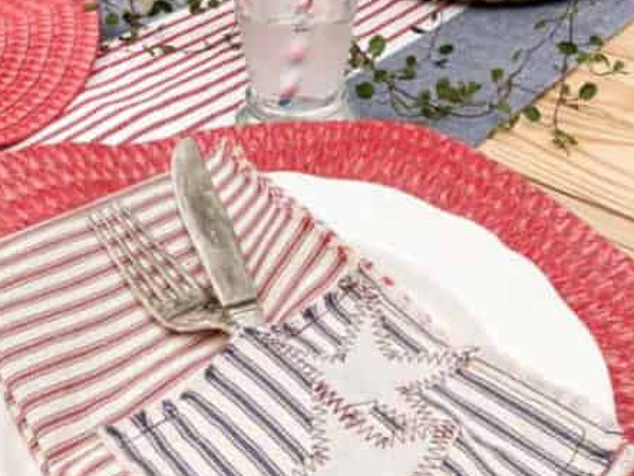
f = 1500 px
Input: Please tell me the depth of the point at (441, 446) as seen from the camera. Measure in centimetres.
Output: 54.9
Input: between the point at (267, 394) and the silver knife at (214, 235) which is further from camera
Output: silver knife at (214, 235)
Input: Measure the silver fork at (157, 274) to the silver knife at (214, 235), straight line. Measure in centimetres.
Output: 3.4
